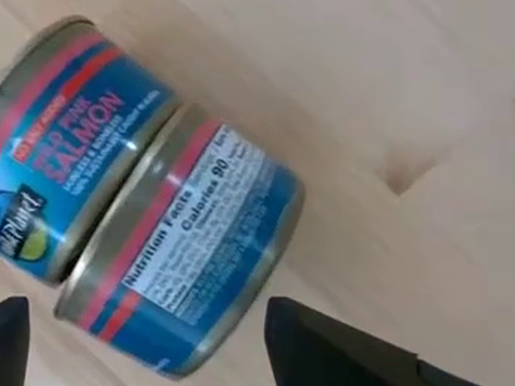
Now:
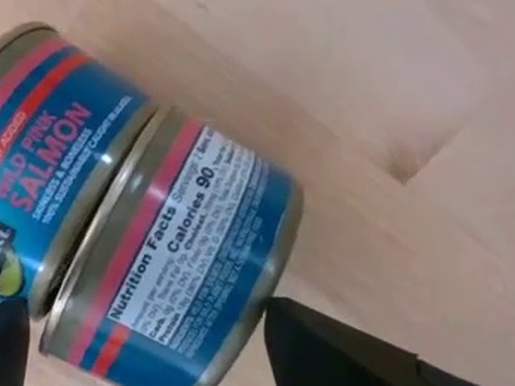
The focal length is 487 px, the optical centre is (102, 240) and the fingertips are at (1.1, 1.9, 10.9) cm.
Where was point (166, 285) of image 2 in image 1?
[177, 258]
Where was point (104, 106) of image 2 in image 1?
[134, 96]
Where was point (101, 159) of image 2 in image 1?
[127, 145]
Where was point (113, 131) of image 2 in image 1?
[141, 119]
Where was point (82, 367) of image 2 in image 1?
[91, 331]
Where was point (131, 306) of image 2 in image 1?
[144, 275]
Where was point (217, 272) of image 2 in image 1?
[223, 251]
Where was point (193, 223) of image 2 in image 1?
[206, 206]
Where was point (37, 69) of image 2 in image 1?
[77, 58]
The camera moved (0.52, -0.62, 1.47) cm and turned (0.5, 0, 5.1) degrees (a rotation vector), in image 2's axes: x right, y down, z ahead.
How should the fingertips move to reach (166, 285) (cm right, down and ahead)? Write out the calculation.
In image 1: (177, 258)
Lens distortion: small
With the camera's turn undone = (177, 258) rotated by (-0.5, 0, -5.1) degrees = (179, 256)
Shift in y = 256 - 285 = -29 px
Pixels from centre = 256 - 240 = 16 px
Depth = (focal length × move down - pixels from centre × move ahead) / shift = (487 × (-0.62) - 16 × 1.47) / (-29) = (-301.94 - 23.52) / (-29) = -325.46 / (-29) = 11.2 cm
Right of the camera = (x - centre x) × depth / focal length = (166 - 102) × 11.2 / 487 = 1.5 cm
Down from the camera = (y - centre y) × depth / focal length = (285 - 240) × 11.2 / 487 = 1.0 cm
Offset = (right, down, depth) - fingertips = (1.5, 1.0, 11.2) - (1.1, 1.9, 10.9) = (0.4, -0.9, 0.3) cm
Is that point where the fingertips would close? maybe
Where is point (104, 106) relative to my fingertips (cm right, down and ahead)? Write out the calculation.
In image 1: (134, 96)
Lens distortion: small
With the camera's turn undone = (134, 96) rotated by (-0.5, 0, -5.1) degrees = (121, 98)
Shift in x = 121 - 104 = 17 px
Pixels from centre = 121 - 102 = 19 px
Depth = (focal length × move right - pixels from centre × move ahead) / shift = (487 × 0.52 - 19 × 1.47) / 17 = (253.24 - 27.93) / 17 = 225.31 / 17 = 13.3 cm
Right of the camera = (x - centre x) × depth / focal length = (104 - 102) × 13.3 / 487 = 0.1 cm
Down from the camera = (y - centre y) × depth / focal length = (106 - 240) × 13.3 / 487 = -3.7 cm
Offset = (right, down, depth) - fingertips = (0.1, -3.7, 13.3) - (1.1, 1.9, 10.9) = (-1.0, -5.6, 2.4) cm
Is that point where the fingertips would close? no
